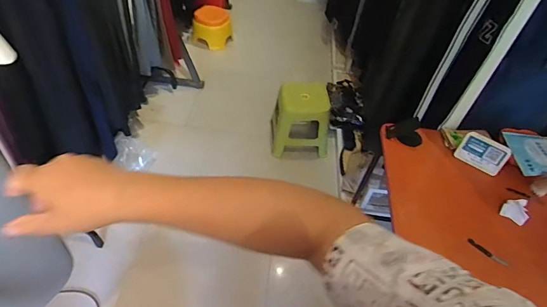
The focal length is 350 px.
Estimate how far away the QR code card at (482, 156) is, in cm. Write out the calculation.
Endpoints: (461, 142), (504, 164)
Physical span ~ 15.0 cm
Apparent span = sqrt((504 - 461)**2 + (164 - 142)**2) = 48 px
Depth = focal length * physical span / apparent span = 350 * 15.0 / 48 = 109.4 cm
